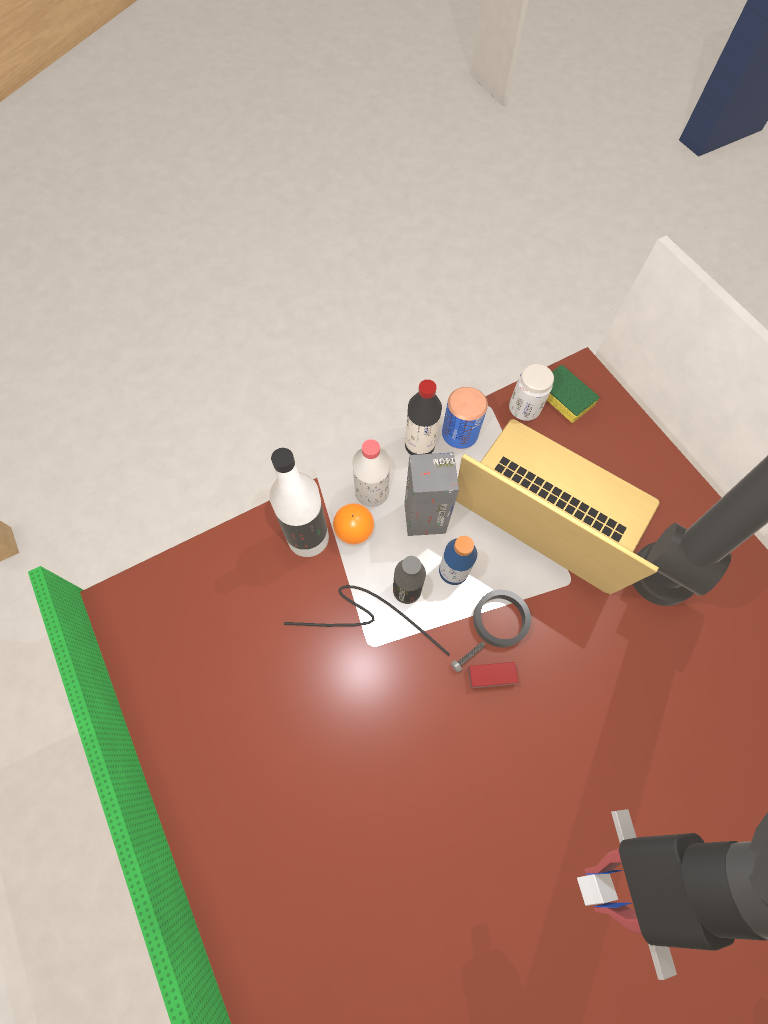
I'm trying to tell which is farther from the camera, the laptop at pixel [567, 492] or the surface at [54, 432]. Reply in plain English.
the surface at [54, 432]
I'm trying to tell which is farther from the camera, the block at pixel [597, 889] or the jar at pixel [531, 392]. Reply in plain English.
the jar
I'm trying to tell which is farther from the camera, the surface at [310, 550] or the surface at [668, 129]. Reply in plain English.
the surface at [668, 129]
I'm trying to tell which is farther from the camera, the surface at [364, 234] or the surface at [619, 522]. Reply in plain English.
the surface at [364, 234]
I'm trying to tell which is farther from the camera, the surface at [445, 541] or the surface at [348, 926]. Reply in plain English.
the surface at [445, 541]
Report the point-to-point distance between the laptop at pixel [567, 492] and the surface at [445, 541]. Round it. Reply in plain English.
25 cm
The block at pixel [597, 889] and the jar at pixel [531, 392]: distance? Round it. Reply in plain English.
Estimated: 78 cm.
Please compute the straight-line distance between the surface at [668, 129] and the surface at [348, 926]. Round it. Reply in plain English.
I'd say 378 cm.
